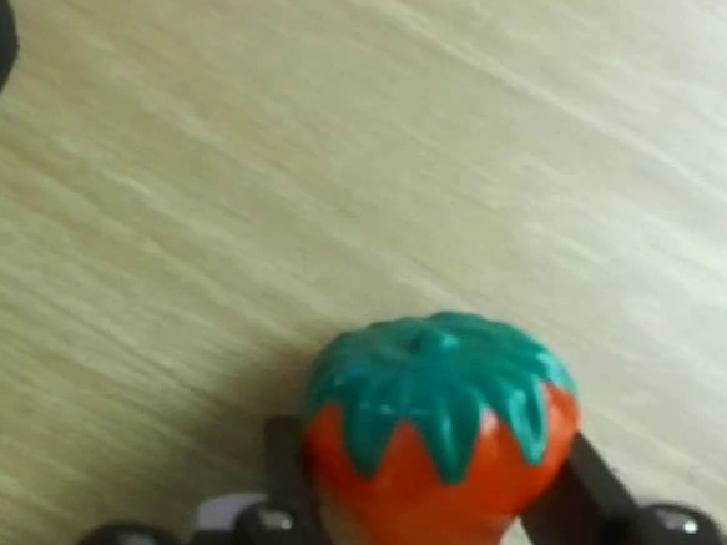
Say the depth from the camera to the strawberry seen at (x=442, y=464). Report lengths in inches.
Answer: 5.4 in
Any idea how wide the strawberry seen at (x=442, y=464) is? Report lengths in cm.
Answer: 4.2 cm
